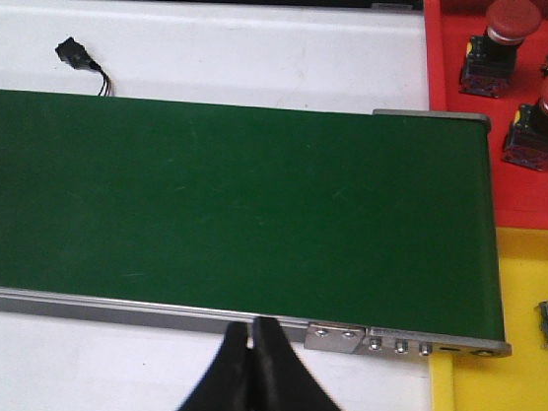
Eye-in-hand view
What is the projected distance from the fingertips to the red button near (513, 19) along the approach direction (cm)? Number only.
29.1
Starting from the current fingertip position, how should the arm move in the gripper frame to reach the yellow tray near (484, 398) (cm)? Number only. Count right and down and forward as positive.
(+15.0, +14.9, +16.5)
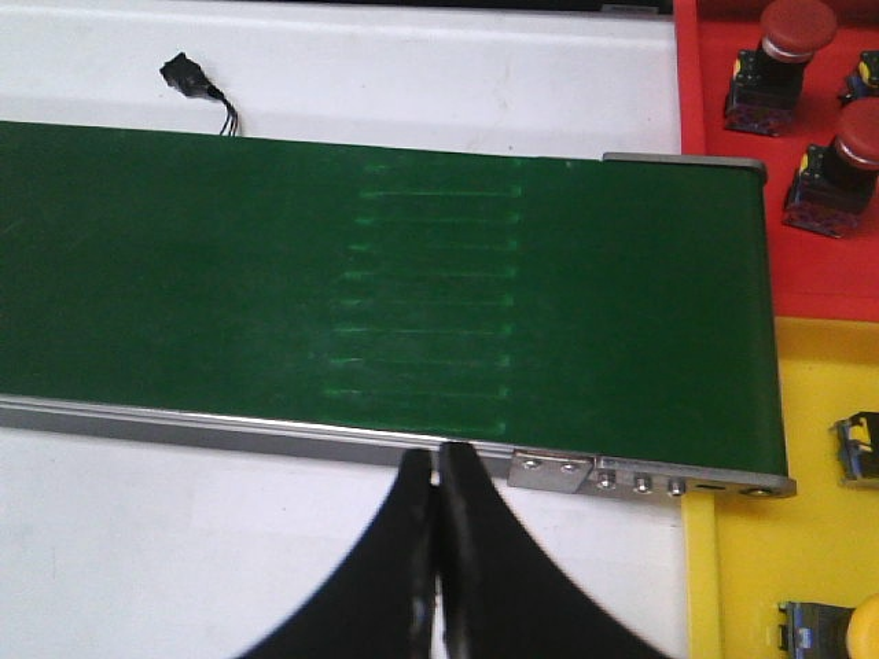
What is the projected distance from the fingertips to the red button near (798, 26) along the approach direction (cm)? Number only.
29.1
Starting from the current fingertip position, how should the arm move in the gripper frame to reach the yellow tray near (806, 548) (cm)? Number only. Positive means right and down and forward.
(+17.1, +14.6, +16.6)
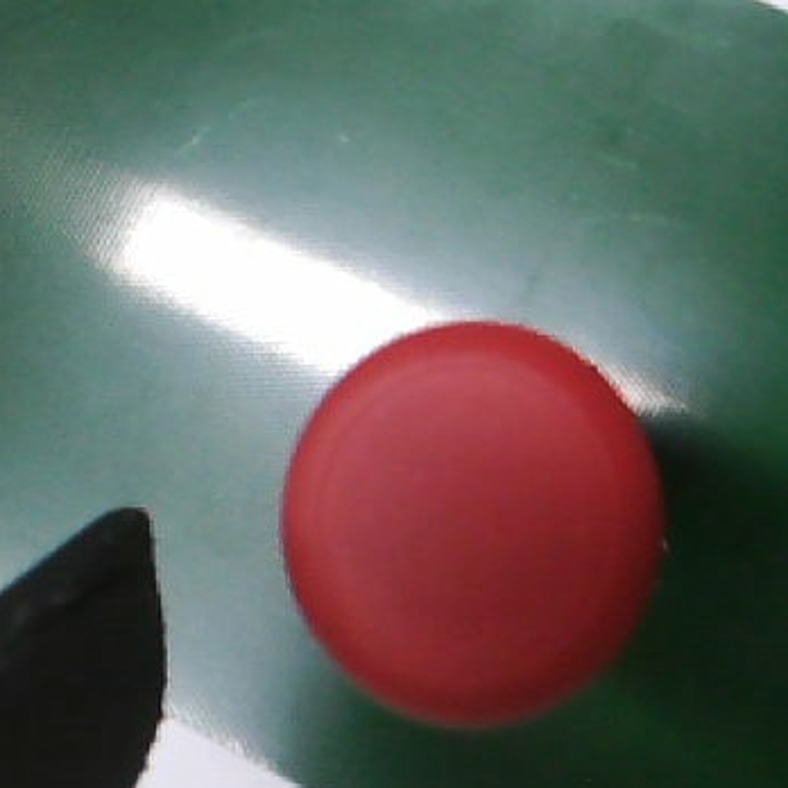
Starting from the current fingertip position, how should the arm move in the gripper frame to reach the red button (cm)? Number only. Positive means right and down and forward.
(-0.8, -1.3, -0.7)
